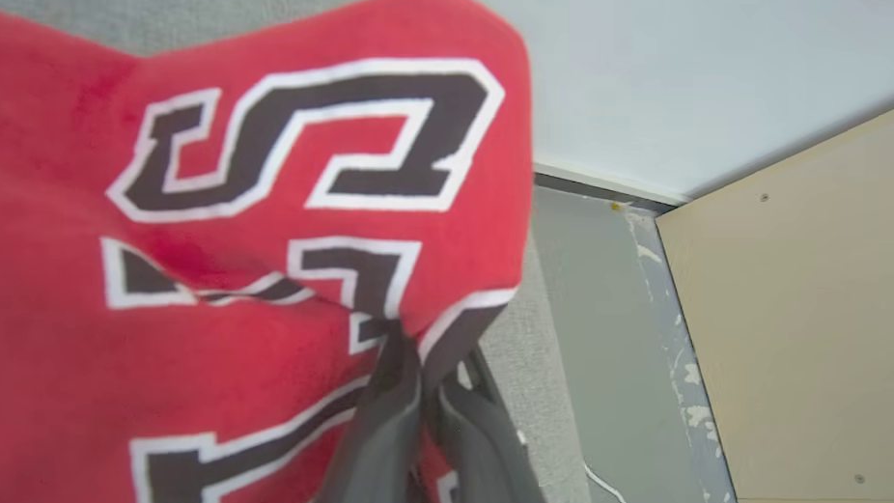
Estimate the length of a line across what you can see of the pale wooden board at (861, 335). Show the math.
True size ≈ 60.1 cm
Opposite edges: (861, 125), (861, 497)
Size in pixels = 497 - 125 = 372 px
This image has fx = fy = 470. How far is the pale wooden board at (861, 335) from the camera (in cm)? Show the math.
Distance from the camera = focal length × true size / size in pixels = 470 × 60.1 / 372 = 75.9 cm
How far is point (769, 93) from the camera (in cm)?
65.9
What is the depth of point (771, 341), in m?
0.840
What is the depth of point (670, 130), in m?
0.700
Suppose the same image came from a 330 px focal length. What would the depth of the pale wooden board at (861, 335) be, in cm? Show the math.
Distance from the camera = focal length × true size / size in pixels = 330 × 60.1 / 372 = 53.3 cm
